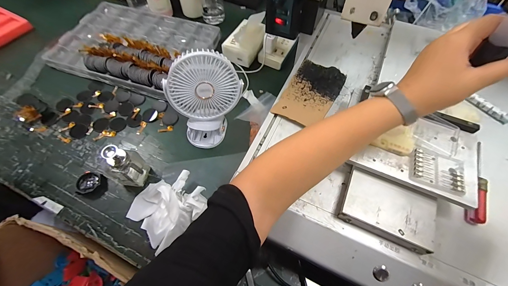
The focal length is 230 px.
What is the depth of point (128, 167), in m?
0.449
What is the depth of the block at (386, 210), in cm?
33.6
